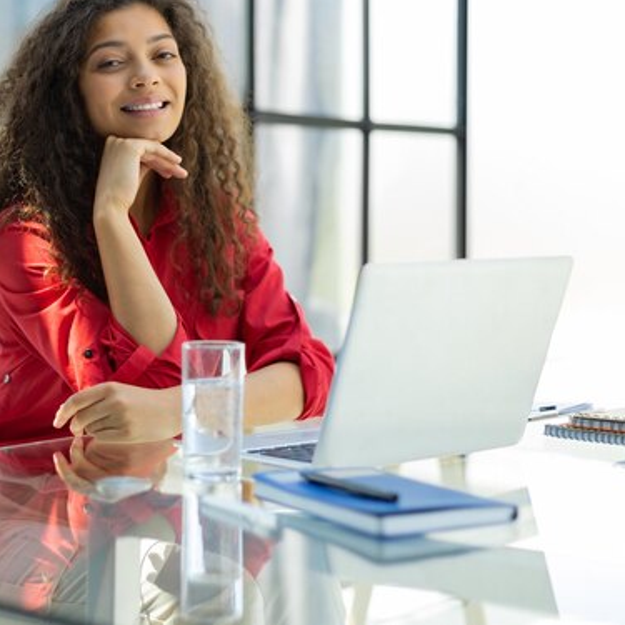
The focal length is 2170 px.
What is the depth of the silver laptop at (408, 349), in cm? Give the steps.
Edge pixels: (246, 456), (570, 259)
True size parallel to the image plane ≈ 40.7 cm
Size in the image = √((570 - 246)² + (456 - 259)²) = 379 px
Distance from the camera = focal length · true size / size in the image = 2170 · 40.7 / 379 = 233.0 cm
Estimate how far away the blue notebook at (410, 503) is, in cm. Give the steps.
Edge pixels: (258, 473), (509, 523)
True size parallel to the image plane ≈ 24.6 cm
Size in the image = √((509 - 258)² + (523 - 473)²) = 256 px
Distance from the camera = focal length · true size / size in the image = 2170 · 24.6 / 256 = 208.5 cm
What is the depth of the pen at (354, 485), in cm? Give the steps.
Edge pixels: (301, 472), (397, 500)
True size parallel to the image plane ≈ 9.8 cm
Size in the image = √((397 - 301)² + (500 - 472)²) = 100 px
Distance from the camera = focal length · true size / size in the image = 2170 · 9.8 / 100 = 212.7 cm
